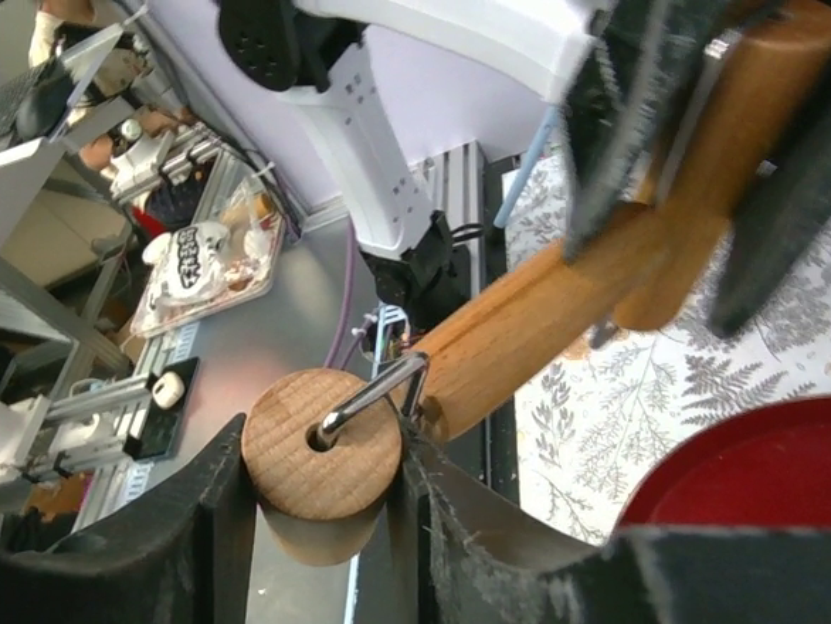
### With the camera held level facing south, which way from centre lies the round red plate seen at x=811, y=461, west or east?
West

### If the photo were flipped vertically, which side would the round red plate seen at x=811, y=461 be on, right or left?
Right

